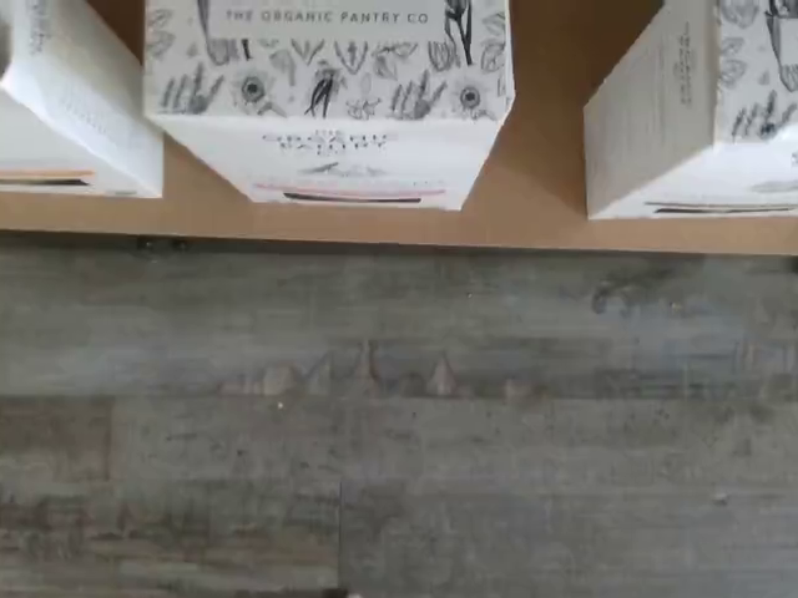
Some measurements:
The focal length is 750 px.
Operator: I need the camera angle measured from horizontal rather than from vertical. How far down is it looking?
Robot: About 90°.
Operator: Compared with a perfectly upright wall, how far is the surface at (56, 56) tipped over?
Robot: About 3°.
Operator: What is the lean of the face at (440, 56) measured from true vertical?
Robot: About 84°.
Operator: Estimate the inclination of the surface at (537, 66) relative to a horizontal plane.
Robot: About 0°.
